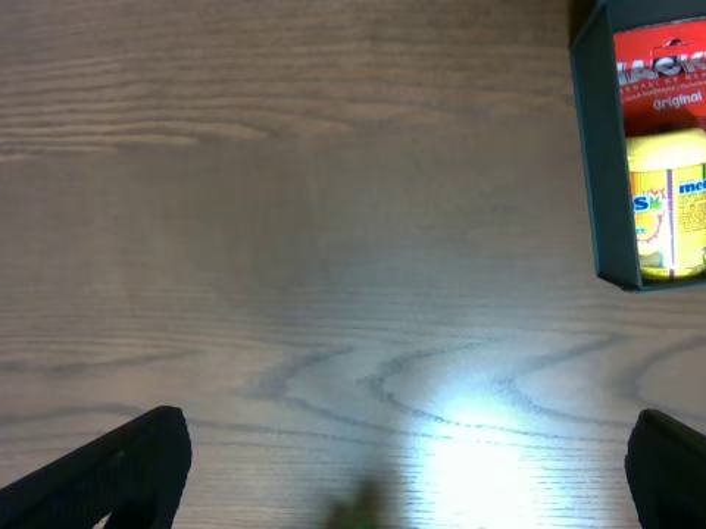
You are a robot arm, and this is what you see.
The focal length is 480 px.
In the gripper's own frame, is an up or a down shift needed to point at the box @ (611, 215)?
down

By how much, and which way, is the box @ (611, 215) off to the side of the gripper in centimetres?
right 14.6 cm

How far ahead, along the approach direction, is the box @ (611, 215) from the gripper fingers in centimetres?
24.5 cm

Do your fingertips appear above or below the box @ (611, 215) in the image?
below

